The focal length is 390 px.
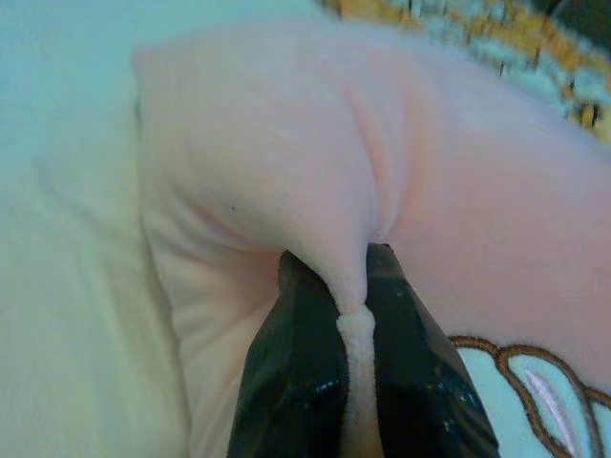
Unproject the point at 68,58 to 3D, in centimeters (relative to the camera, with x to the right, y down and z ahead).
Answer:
(-20.5, -14.6, 33.2)

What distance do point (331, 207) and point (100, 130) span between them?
0.263m

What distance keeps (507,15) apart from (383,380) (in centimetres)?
112.6

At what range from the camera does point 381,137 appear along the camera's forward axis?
121 millimetres

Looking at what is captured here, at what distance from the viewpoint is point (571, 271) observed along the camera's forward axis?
111 mm

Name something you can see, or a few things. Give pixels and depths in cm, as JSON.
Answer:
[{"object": "pink fabric", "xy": [350, 287], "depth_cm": 6.9}]

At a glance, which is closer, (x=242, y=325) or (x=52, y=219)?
(x=242, y=325)

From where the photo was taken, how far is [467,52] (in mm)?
718

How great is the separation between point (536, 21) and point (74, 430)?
1.167m

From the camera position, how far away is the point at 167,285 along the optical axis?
0.160 metres

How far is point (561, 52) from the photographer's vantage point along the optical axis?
84.2 cm

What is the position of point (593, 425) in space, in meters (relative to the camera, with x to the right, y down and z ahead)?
(0.068, 0.047, 0.094)

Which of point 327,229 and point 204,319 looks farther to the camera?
point 204,319

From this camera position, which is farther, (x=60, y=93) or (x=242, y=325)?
(x=60, y=93)

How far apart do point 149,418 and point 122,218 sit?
0.374 feet

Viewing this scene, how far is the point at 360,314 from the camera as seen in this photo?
0.218 ft

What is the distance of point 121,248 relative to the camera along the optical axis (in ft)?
0.734

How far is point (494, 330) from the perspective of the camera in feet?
0.348
